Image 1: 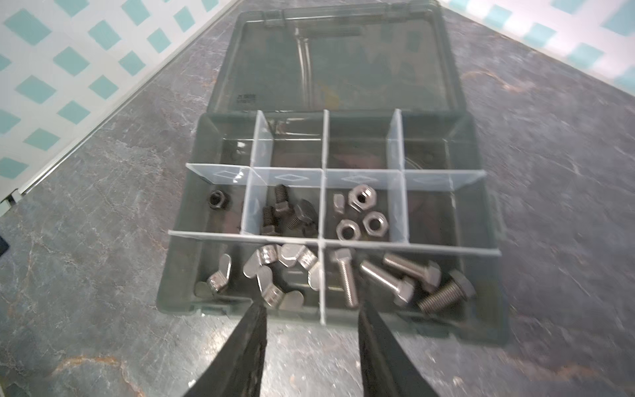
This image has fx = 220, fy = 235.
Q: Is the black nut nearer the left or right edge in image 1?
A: left
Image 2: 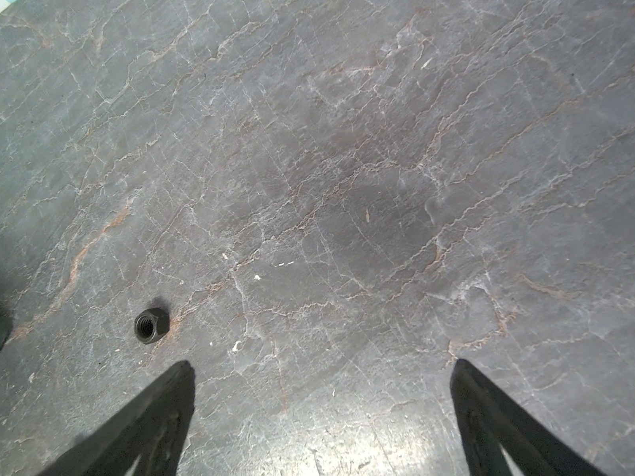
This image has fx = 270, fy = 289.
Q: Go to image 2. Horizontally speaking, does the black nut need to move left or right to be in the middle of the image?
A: right
